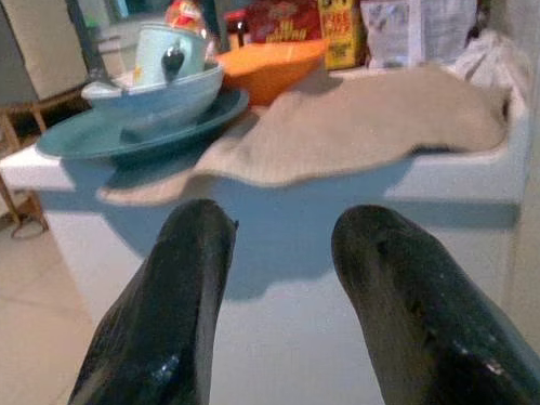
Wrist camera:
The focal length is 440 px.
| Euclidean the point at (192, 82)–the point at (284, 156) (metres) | 0.122 |
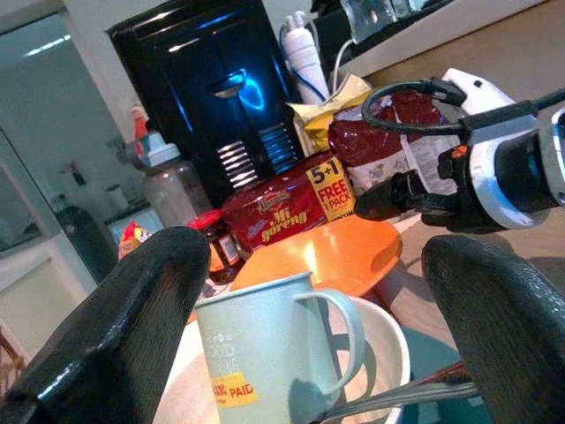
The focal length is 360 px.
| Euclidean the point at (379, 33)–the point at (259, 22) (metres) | 0.211 |
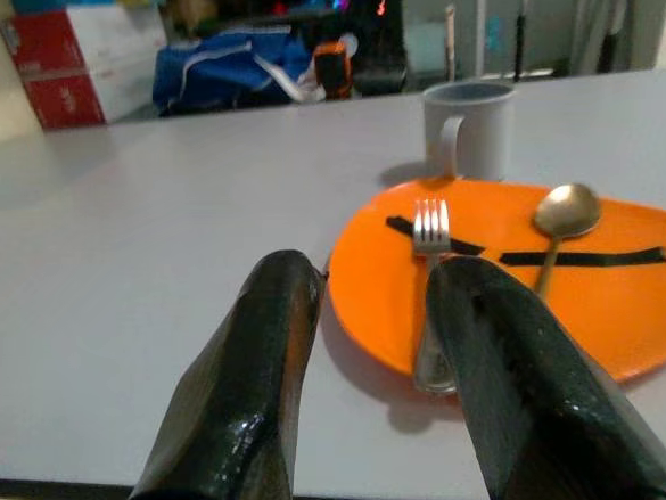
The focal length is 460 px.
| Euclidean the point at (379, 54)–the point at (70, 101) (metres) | 0.684 |
